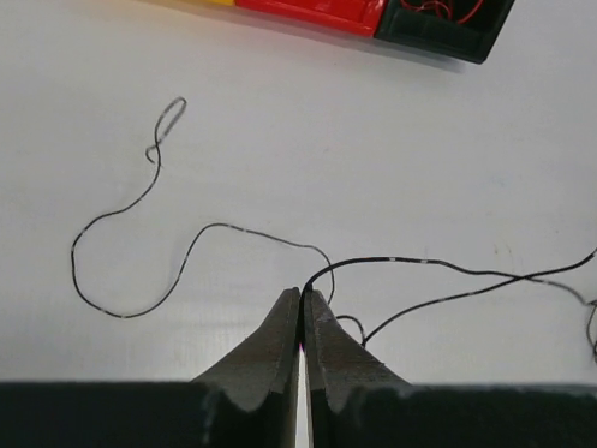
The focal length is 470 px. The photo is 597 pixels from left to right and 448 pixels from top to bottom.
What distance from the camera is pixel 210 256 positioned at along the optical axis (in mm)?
332

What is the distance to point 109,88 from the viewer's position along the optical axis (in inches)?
13.30

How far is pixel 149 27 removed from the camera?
0.361m

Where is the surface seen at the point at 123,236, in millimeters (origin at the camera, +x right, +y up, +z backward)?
(-117, -8, -315)

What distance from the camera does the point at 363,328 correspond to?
35.9 centimetres

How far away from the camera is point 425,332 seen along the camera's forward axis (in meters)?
0.378

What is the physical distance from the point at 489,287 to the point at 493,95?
198 mm

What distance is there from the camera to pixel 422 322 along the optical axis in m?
0.379

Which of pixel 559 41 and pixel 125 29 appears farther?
pixel 559 41

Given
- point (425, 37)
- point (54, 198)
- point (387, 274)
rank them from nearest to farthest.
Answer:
point (54, 198), point (387, 274), point (425, 37)

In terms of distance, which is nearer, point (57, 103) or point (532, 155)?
point (57, 103)

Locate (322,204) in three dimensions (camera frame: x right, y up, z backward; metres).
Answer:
(0.019, 0.015, -0.374)

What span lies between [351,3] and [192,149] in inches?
6.93

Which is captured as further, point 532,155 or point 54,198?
point 532,155

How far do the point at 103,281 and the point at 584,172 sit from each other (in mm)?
482

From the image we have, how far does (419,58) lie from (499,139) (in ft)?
0.367

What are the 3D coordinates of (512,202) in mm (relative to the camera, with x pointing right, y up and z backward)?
(205, 21, -448)

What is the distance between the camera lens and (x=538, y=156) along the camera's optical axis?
18.80 inches

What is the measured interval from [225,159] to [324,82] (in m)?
0.117

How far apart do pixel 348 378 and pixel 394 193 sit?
0.336 m

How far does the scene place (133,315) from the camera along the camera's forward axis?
0.304 meters

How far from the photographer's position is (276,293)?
34.2 centimetres

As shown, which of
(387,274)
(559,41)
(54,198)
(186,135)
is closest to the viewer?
(54,198)
